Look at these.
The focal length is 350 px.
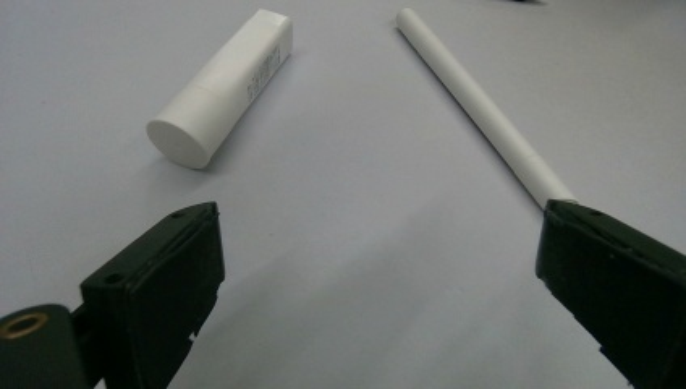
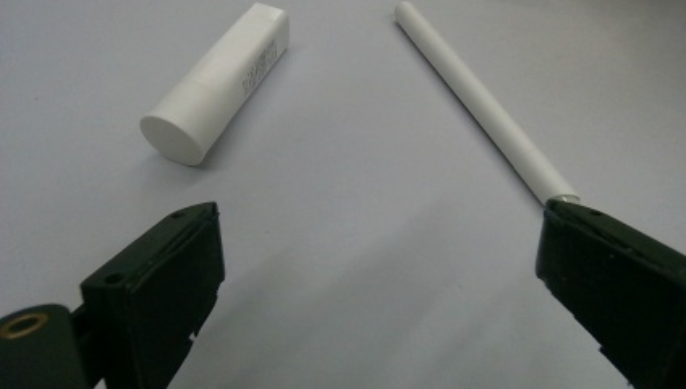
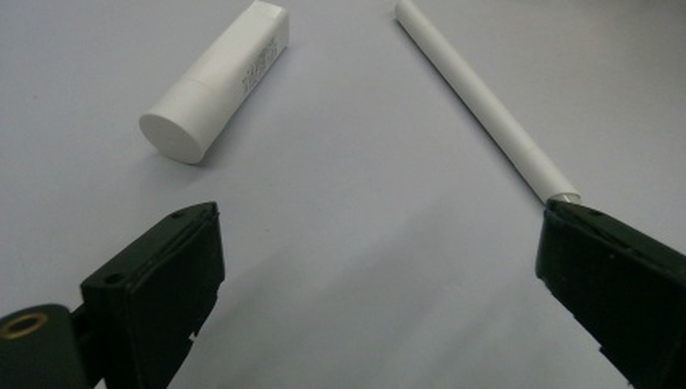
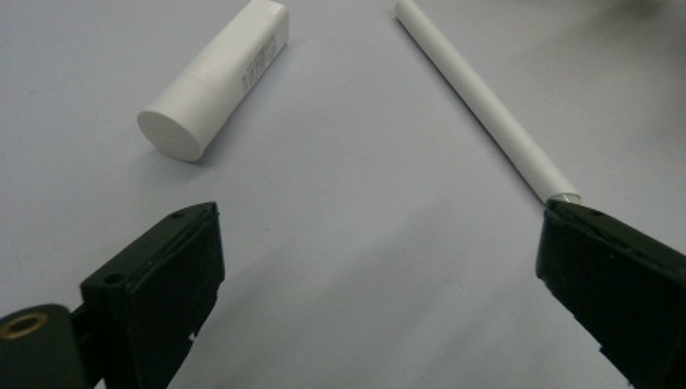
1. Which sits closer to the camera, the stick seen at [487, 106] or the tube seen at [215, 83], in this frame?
The tube
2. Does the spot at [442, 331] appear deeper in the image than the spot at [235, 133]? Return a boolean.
False
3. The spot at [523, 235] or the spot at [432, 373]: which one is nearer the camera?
The spot at [432, 373]
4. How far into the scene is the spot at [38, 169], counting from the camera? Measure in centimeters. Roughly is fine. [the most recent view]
About 13 cm
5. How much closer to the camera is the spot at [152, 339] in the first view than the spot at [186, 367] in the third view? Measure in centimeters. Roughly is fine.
4 cm
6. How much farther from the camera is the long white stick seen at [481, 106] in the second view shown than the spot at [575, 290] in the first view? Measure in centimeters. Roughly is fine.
9 cm
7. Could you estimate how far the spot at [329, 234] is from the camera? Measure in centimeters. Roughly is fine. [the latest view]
About 13 cm
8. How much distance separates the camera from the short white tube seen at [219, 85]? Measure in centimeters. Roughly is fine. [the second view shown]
About 14 cm
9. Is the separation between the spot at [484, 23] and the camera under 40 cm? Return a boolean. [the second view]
True
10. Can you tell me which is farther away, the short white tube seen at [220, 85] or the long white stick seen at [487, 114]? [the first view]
The long white stick
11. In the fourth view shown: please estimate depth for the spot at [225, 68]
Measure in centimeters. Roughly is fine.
About 14 cm
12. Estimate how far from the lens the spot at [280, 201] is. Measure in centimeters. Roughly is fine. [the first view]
About 14 cm
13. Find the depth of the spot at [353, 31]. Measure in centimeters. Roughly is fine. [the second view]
About 20 cm
